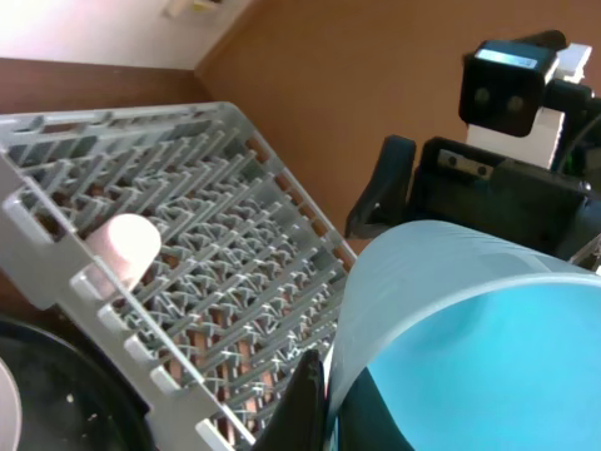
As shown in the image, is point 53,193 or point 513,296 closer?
point 513,296

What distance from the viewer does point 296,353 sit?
65.3cm

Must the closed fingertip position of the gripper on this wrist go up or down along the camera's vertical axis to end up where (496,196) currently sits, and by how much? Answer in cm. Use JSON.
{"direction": "up", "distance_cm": 5.2}

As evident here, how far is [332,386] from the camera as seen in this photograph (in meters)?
0.075

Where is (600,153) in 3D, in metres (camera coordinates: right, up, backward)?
(0.202, 0.049, -0.255)

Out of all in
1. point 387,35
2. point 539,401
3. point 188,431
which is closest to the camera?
point 539,401

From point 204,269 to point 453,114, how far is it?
59.4 cm

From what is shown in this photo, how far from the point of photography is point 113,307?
43.0cm

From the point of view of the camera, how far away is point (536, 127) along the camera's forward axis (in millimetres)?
219

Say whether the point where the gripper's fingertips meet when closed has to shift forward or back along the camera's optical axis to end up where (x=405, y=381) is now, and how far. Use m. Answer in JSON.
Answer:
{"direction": "forward", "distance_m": 0.029}

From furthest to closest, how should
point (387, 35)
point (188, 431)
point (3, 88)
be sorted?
point (387, 35) > point (3, 88) > point (188, 431)

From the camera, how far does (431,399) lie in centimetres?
11.9

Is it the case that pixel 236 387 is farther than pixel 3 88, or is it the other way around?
pixel 3 88

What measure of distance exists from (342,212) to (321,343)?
0.357m

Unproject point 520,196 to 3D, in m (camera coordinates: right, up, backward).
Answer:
(0.124, 0.017, -0.219)

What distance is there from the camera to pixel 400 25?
2.763ft

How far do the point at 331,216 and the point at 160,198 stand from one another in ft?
1.409

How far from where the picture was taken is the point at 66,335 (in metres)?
0.434

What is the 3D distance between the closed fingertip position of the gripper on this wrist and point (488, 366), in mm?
51

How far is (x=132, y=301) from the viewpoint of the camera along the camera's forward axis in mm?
403

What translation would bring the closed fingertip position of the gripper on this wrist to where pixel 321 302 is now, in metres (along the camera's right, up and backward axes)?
(0.032, -0.106, -0.643)

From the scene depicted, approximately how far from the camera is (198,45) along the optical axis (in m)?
0.938

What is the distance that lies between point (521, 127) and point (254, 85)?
0.836 meters

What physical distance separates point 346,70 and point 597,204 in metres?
0.789

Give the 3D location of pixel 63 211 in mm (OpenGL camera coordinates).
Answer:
(-279, 17, -502)

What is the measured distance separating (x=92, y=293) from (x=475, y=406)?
1.320 feet

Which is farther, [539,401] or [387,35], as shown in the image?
[387,35]
